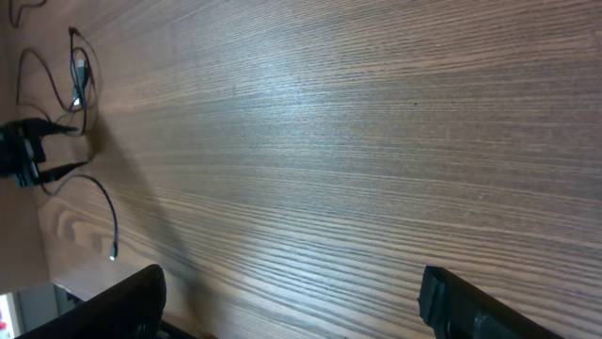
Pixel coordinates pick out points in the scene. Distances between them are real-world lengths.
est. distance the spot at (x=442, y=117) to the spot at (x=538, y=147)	7 cm.
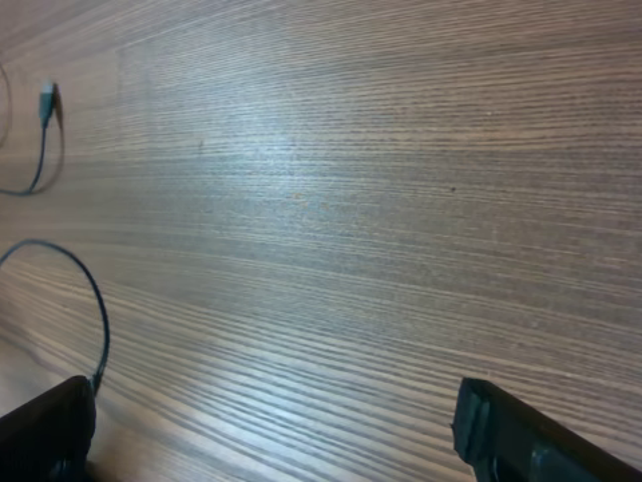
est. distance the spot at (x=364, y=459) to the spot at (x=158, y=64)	35 cm.
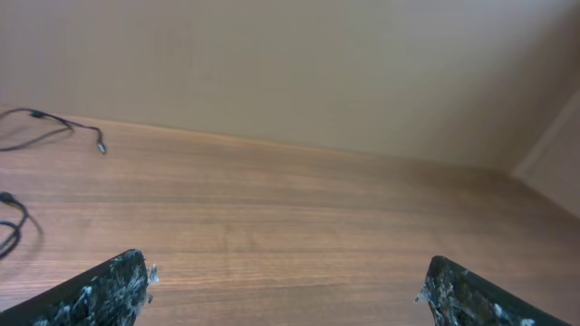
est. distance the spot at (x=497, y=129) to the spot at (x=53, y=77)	105 cm.
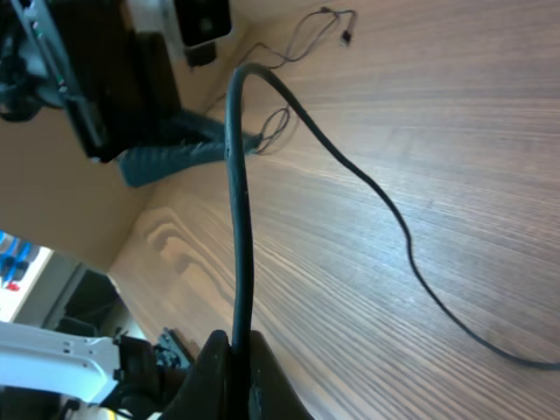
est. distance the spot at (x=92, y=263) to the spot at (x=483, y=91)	91 cm.
